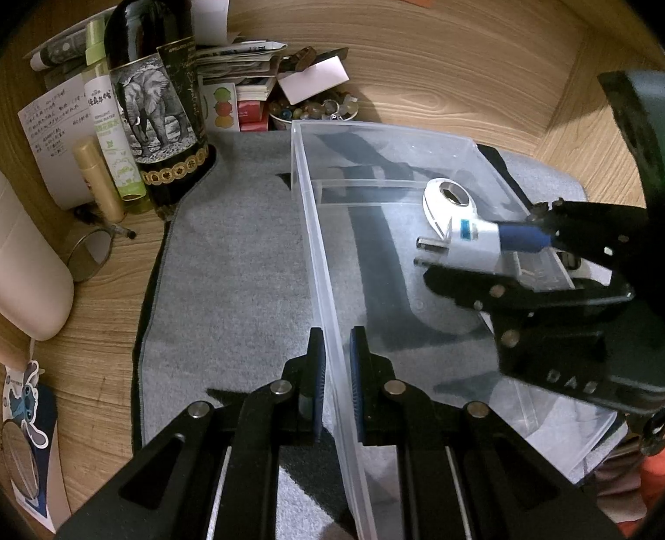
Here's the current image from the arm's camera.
Query: At what distance from the camera does the dark bottle appear, in metres?
Result: 0.128
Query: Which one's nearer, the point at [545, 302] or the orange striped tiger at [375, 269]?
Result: can't see any orange striped tiger
Query: Please determine how far apart the point at [354, 87] and the wood-grain table at [448, 64] are. (Unit: metres)
Result: 0.148
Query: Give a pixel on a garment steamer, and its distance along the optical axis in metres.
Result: not in view
Query: Do you have the plastic bin in sight? (Y/N)
Result: Y
